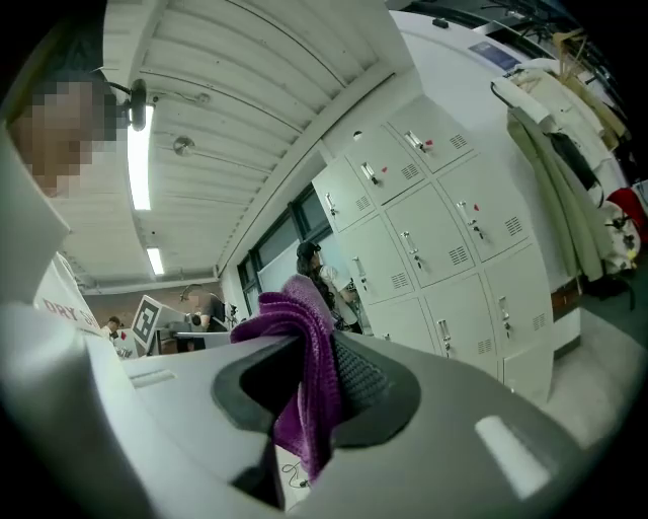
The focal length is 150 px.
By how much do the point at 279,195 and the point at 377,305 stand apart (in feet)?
6.421

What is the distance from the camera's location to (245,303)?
3532 mm

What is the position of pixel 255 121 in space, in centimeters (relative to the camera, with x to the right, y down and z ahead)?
(-70.9, -144.5, 123.6)

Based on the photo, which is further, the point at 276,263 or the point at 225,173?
the point at 276,263

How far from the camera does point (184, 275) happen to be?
10.849ft

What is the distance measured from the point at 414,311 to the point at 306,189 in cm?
206.8

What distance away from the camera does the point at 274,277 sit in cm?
283.5

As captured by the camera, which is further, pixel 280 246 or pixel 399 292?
pixel 280 246

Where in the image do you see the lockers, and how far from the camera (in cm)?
(446, 234), 56.3 cm

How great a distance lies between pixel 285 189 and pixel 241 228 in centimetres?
128.8

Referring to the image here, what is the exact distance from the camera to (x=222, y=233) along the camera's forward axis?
9.040ft

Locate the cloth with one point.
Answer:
(309, 376)

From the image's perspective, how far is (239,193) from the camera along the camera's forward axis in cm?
207.3

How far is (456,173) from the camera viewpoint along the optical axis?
0.496m

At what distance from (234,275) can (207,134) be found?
10.513ft

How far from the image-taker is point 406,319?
0.696m

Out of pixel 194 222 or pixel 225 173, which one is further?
pixel 194 222

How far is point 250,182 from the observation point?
2.003 metres

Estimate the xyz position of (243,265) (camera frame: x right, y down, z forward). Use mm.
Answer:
(-2020, 214, 3670)
